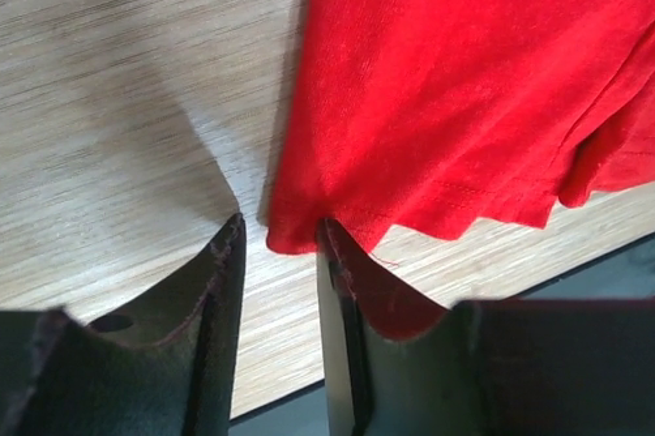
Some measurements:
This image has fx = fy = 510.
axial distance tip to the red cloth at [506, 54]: 2.9 centimeters
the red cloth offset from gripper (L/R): 6.1 centimeters to the right
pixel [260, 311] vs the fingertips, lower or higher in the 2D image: lower
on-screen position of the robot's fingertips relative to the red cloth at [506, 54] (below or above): below
